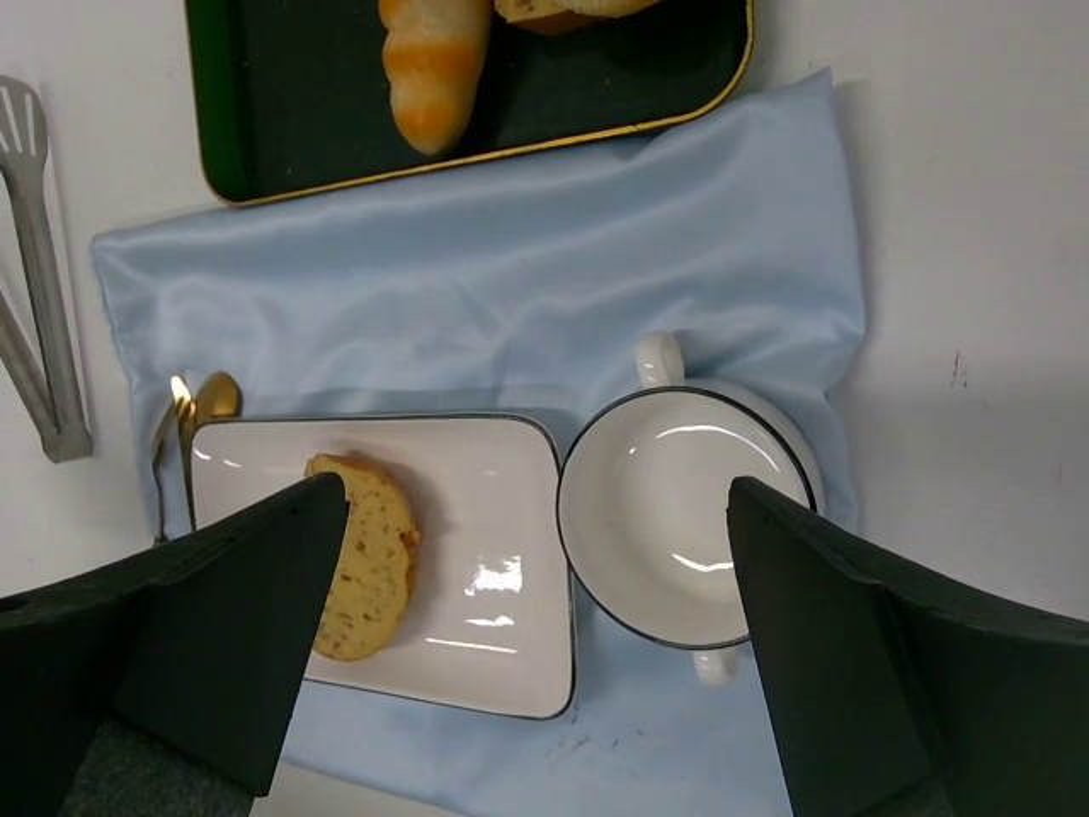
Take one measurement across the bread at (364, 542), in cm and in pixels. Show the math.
Physical span ~ 10.5 cm
Edges: (361, 462), (369, 654)
Span in the image = sqrt((369 - 361)**2 + (654 - 462)**2) = 192 px
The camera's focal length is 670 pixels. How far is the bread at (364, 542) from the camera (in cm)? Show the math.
Depth = focal length * physical span / span in the image = 670 * 10.5 / 192 = 36.6 cm
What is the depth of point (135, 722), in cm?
8.0
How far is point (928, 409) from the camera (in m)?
0.271
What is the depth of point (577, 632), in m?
0.335
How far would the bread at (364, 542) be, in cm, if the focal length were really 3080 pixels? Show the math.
Depth = focal length * physical span / span in the image = 3080 * 10.5 / 192 = 168.4 cm
